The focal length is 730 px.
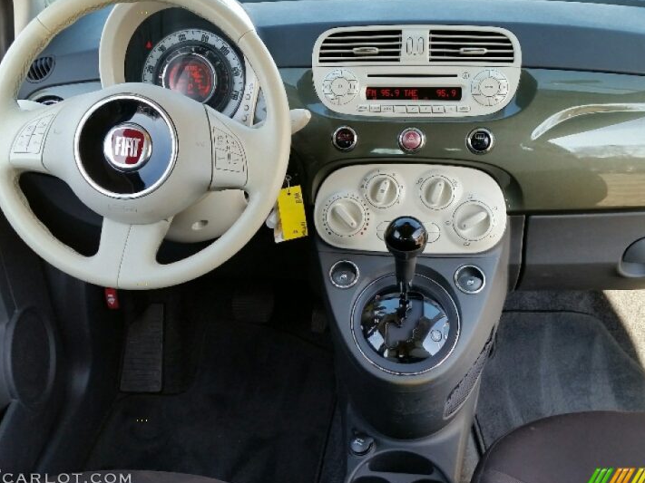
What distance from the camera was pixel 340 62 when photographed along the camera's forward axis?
156cm

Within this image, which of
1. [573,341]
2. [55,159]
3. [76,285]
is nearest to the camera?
[55,159]

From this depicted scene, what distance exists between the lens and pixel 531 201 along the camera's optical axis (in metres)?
1.65

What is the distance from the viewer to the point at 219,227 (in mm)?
1444

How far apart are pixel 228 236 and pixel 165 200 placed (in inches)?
4.7

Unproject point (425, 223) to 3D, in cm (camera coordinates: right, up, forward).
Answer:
(23, 4, 161)

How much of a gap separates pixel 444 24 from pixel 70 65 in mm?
865

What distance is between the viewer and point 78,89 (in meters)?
1.69

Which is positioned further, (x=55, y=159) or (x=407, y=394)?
(x=407, y=394)

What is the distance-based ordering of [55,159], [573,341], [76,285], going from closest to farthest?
[55,159], [76,285], [573,341]

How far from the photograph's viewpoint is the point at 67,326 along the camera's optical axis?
6.59 feet

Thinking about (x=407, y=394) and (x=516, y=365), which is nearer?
(x=407, y=394)

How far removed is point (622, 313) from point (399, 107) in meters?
1.25

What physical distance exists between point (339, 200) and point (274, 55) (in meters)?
0.35

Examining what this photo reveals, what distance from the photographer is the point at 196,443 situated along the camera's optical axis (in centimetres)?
217

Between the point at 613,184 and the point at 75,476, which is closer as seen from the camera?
the point at 75,476

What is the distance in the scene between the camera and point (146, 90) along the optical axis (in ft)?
3.90

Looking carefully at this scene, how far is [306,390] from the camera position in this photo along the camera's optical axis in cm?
228

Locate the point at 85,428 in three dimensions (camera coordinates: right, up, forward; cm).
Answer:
(-68, -54, 208)

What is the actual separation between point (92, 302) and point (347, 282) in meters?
0.81

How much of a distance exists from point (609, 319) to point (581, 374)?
23cm

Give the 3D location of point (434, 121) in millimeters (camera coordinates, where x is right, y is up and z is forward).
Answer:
(242, 257, 1564)

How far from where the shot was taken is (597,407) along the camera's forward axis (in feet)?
7.24
